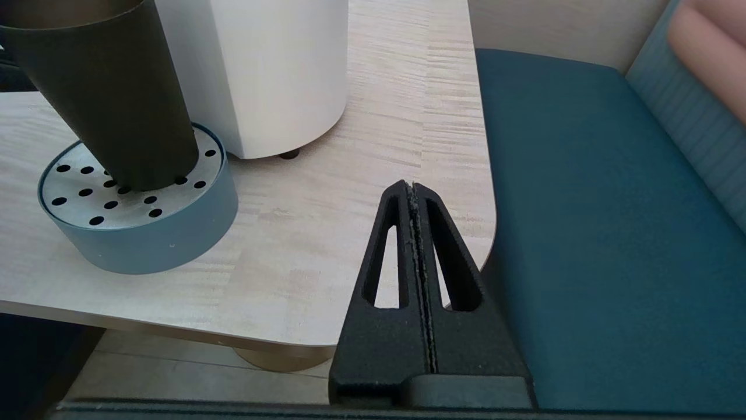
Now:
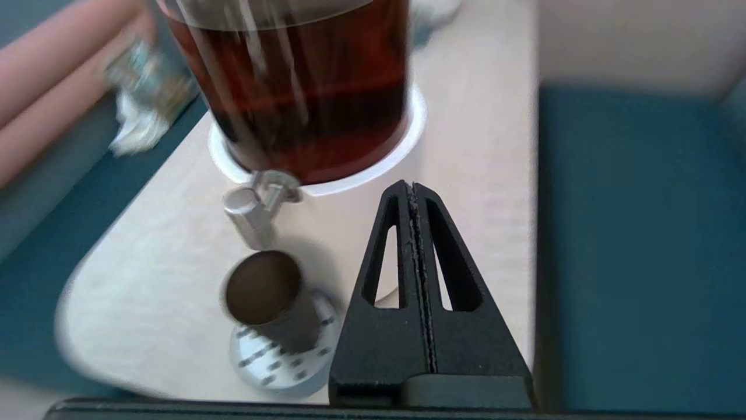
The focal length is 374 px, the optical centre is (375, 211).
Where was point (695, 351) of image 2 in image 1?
[637, 267]
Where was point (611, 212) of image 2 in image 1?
[542, 148]
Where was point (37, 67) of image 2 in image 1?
out of view
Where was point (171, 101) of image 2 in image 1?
hidden
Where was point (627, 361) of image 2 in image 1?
[575, 281]
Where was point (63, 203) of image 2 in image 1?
out of view
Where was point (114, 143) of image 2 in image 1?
out of view
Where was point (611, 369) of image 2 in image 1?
[560, 290]
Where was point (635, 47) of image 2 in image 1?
[547, 22]
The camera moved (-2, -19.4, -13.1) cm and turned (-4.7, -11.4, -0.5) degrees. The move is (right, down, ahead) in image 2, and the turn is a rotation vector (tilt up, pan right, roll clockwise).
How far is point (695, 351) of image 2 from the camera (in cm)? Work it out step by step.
In image 1: (637, 267)
Lens distortion: small
Corrected for the turn = (637, 267) rotated by (4.7, 11.4, 0.5) degrees = (764, 246)
Parallax in y = 246 - 351 = -105 px
Pixels from centre = 246 - 211 = 35 px
Depth = (focal length × move down - pixels from centre × move ahead) / parallax = (374 × (-19.4) - 35 × (-13.1)) / (-105) = (-7255.6 - (-458.5)) / (-105) = -6797.1 / (-105) = 64.7 cm
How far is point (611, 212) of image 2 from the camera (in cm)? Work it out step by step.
In image 1: (542, 148)
Lens distortion: small
Corrected for the turn = (542, 148) rotated by (4.7, 11.4, 0.5) degrees = (647, 108)
Parallax in y = 108 - 212 = -104 px
Pixels from centre = 108 - 211 = -103 px
Depth = (focal length × move down - pixels from centre × move ahead) / parallax = (374 × (-19.4) - (-103) × (-13.1)) / (-104) = (-7255.6 - 1349.3) / (-104) = -8604.9 / (-104) = 82.7 cm
